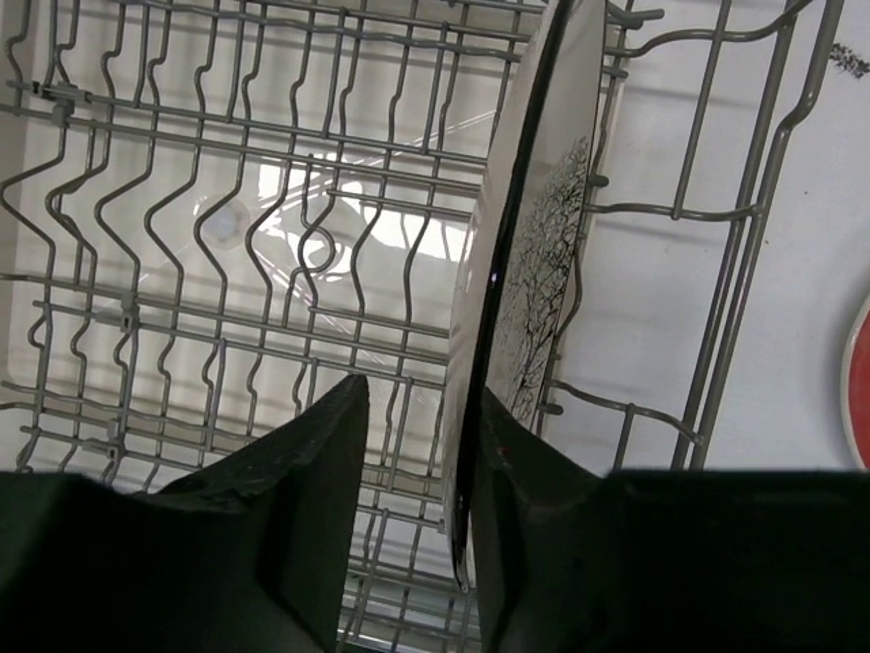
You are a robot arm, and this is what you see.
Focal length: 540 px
Checking alignment with the red plate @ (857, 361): does the arm go left or right? right
sideways move needed to align with the dish rack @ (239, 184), in mm? 115 left
How much approach distance remains between the fingertips and the dish rack, in mm? Just the number. 193
